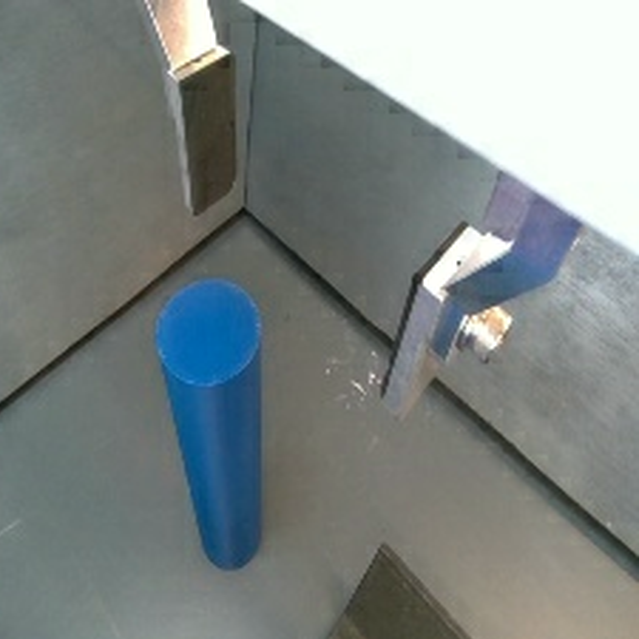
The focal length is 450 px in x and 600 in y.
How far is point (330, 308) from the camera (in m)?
0.381
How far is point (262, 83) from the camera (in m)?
0.405
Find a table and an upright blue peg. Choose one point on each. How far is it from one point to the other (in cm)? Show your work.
Table: pixel (55, 543), depth ≈ 28.5 cm
Upright blue peg: pixel (217, 430), depth ≈ 17.4 cm
Difference across the image ≈ 13.5 cm
Depth difference = 28.5 - 17.4 = 11.1 cm
Total distance = √(difference across the image² + depth difference²) = √(13.5² + 11.1²) = 17.5 cm
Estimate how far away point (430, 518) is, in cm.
29.5
